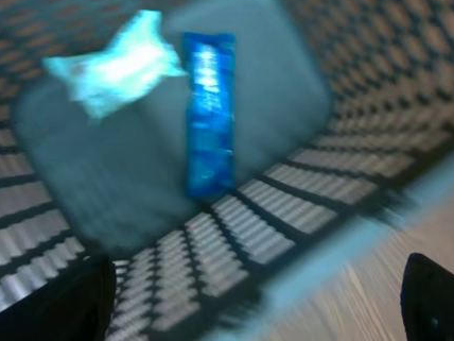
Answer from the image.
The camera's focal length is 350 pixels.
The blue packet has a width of 0.05 m.
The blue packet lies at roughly 0.41 m from the camera.
